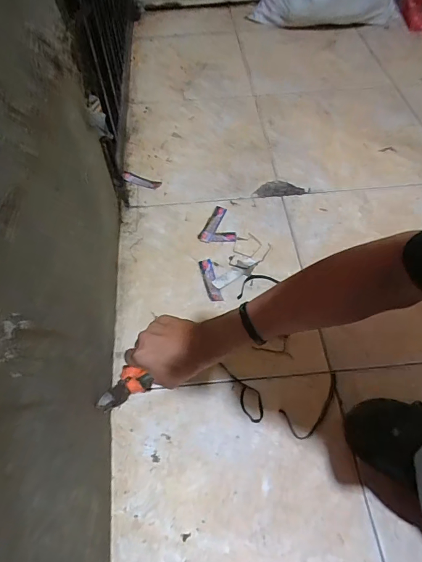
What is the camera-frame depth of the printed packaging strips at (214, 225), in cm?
76.2
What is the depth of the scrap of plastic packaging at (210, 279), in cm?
68.8
